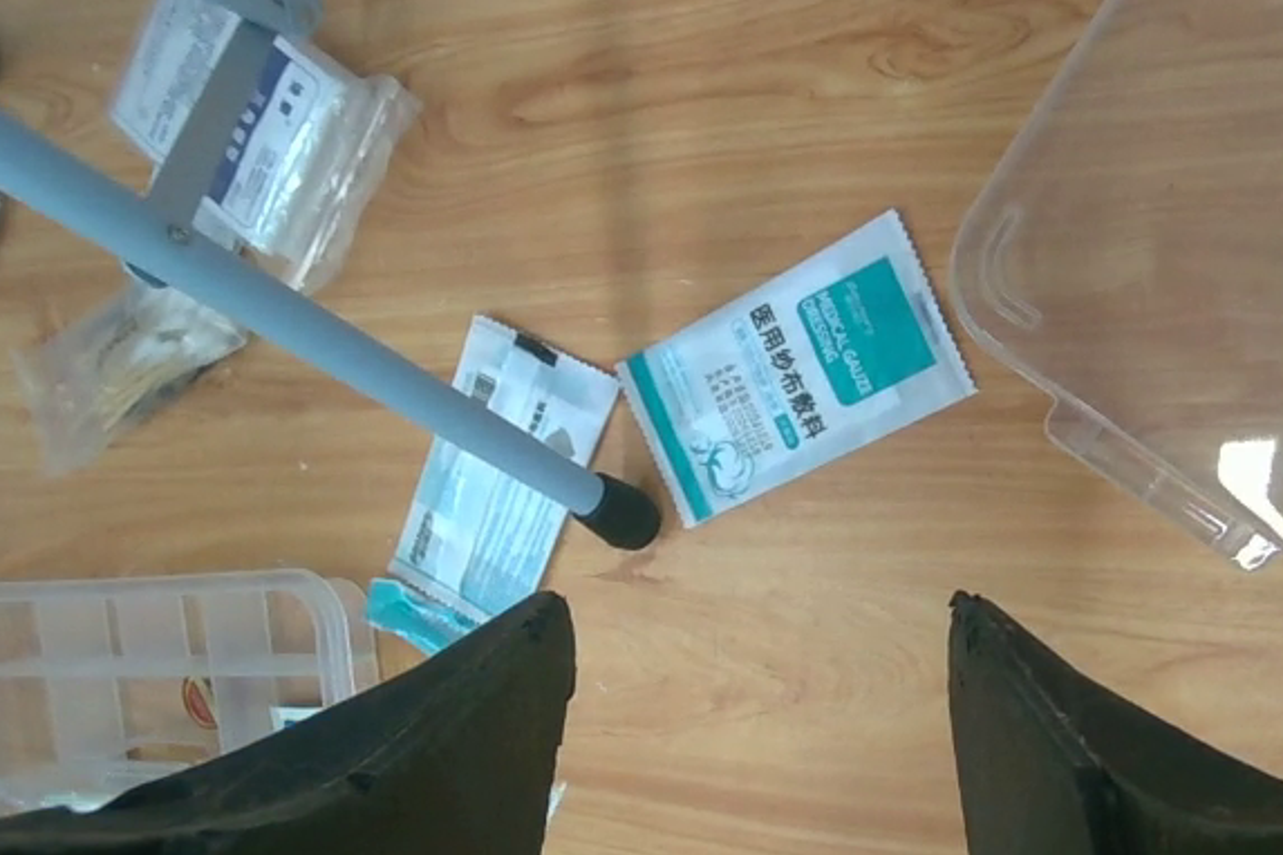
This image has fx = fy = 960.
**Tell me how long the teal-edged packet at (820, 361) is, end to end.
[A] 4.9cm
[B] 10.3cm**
B

